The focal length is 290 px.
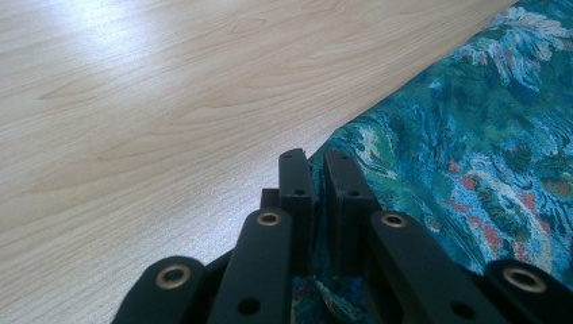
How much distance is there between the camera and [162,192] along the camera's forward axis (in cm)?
14.1

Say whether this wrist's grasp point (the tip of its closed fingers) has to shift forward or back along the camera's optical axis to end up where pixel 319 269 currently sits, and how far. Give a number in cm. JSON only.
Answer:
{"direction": "back", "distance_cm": 2.0}

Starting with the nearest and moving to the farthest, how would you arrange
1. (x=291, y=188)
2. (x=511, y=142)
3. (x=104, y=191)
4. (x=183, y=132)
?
(x=291, y=188)
(x=104, y=191)
(x=183, y=132)
(x=511, y=142)

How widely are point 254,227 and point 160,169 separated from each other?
0.10 m

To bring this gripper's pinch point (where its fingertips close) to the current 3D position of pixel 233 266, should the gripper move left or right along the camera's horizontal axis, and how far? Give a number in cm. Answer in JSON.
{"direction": "left", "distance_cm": 2.1}

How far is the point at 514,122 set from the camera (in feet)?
0.63

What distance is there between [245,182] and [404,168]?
8.8 cm

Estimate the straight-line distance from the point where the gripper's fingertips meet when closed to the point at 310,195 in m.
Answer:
0.03

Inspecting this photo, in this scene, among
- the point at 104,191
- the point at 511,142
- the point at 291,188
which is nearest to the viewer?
the point at 291,188

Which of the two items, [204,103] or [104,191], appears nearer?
[104,191]

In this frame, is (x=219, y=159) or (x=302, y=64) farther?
(x=302, y=64)

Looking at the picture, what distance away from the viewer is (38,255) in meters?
0.12

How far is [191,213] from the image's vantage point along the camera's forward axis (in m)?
0.14

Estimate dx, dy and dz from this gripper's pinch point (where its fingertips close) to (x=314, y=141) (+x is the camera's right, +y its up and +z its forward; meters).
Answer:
(0.006, 0.018, 0.058)

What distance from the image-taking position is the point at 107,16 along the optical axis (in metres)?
0.20

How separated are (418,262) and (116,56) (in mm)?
204

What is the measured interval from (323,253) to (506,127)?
0.17 meters

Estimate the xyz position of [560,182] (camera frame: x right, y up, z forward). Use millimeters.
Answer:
(165, -13, 174)

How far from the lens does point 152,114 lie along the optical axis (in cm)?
16.5

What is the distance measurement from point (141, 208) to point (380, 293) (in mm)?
112

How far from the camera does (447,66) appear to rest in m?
0.19

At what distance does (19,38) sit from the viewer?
0.596 ft

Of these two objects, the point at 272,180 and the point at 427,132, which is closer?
the point at 272,180

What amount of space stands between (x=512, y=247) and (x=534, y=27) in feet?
0.59

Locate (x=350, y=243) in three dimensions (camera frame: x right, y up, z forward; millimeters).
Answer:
(18, -23, 81)

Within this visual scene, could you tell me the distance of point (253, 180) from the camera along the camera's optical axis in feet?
0.50

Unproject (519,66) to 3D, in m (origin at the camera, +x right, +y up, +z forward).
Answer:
(0.167, 0.067, 0.206)
